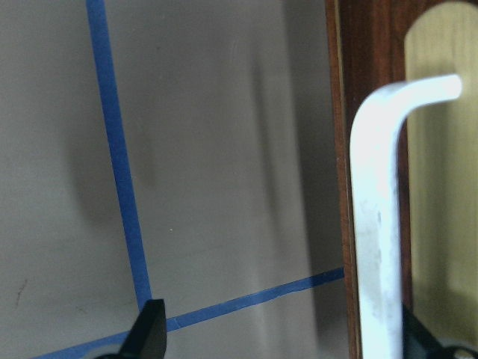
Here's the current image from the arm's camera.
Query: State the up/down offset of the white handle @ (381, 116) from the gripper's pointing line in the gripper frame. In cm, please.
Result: I'd say 8.4 cm up.
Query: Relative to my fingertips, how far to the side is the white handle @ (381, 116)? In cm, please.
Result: It's 3.5 cm to the right.
